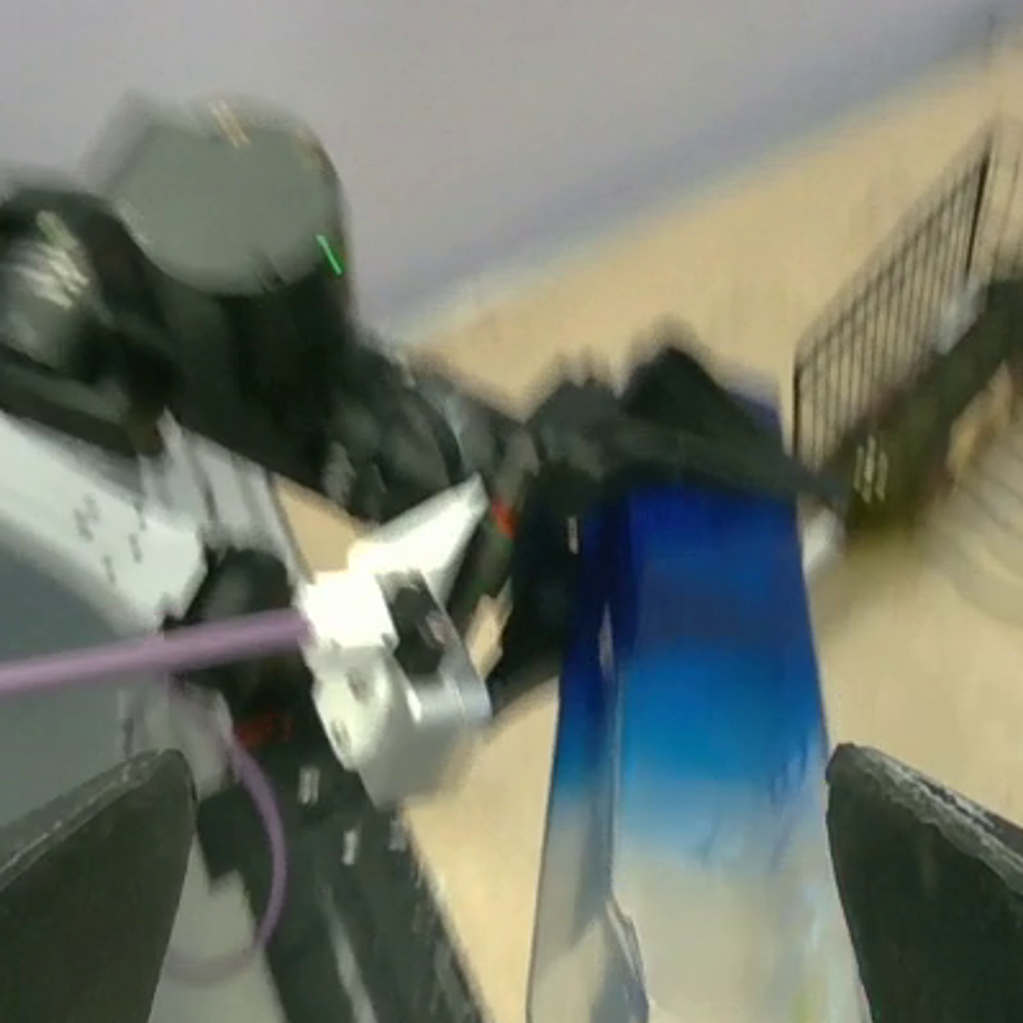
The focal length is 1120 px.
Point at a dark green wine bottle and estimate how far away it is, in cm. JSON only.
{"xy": [911, 447], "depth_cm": 65.7}
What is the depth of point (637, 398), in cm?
34.2
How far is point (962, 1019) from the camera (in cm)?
10.4
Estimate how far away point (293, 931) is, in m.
0.677
